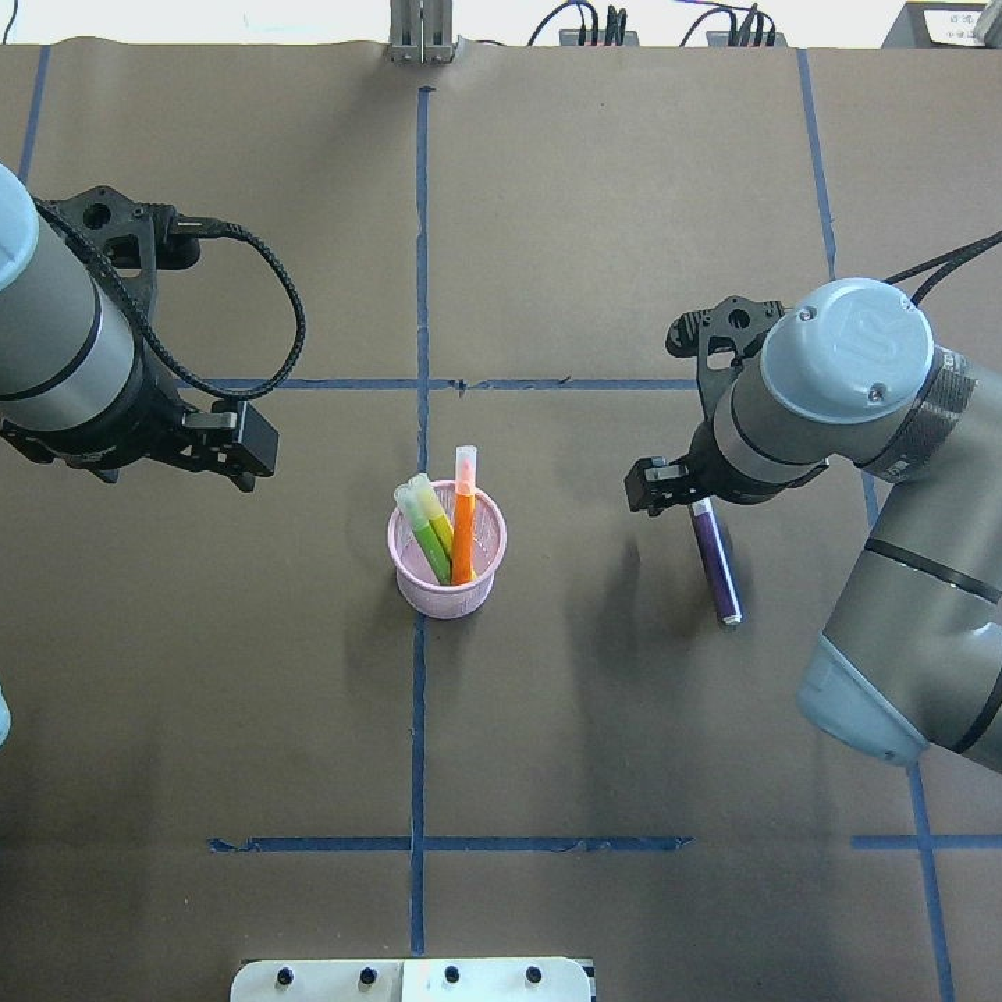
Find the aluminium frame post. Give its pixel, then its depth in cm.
(420, 31), 99.2 cm
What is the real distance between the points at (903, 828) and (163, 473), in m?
0.68
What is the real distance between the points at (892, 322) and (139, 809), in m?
0.63
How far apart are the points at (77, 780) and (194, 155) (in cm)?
61.2
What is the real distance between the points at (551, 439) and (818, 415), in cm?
37.5
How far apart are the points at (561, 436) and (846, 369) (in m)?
0.40
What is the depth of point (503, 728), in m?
0.79
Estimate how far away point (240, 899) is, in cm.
74.0
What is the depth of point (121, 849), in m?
0.75
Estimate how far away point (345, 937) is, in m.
0.73
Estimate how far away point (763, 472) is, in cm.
61.9
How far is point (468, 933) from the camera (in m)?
0.73
